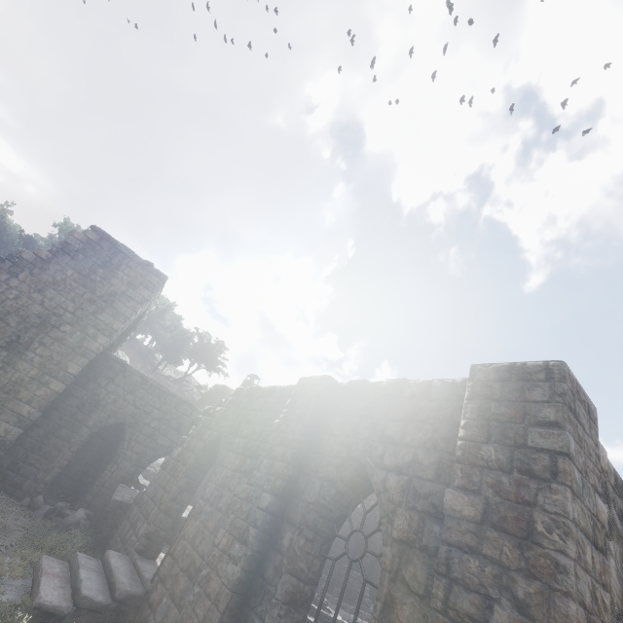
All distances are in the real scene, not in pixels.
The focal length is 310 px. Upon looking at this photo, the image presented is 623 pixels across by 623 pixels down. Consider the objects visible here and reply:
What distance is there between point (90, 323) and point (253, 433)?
1021 centimetres

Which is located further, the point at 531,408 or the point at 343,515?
the point at 343,515

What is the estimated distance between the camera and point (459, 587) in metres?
3.50

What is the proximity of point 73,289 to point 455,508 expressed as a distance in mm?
16851

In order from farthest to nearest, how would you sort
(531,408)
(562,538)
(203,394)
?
(203,394) > (531,408) > (562,538)

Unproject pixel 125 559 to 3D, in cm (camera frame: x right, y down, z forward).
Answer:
(-557, 740, 930)

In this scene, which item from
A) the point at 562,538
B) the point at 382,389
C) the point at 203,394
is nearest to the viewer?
the point at 562,538

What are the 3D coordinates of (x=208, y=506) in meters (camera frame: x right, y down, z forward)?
(-2.84, 5.39, 8.60)

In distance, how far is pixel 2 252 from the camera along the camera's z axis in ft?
122

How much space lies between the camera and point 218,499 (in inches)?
335

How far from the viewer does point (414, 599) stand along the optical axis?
4.02m

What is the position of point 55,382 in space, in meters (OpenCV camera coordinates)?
(-10.73, 2.96, 13.09)

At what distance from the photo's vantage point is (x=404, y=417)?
6.02m

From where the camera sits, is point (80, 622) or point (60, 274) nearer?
point (80, 622)

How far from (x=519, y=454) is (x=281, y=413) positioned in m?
5.78

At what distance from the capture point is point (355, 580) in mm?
18625

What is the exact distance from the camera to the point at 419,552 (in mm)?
4332

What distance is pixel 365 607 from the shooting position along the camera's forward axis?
1795 centimetres

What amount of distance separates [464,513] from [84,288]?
16.9 meters

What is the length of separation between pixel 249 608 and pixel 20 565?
6.86 m

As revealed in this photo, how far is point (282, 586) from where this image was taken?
5.44m

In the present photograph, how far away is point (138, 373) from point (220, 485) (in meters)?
9.37
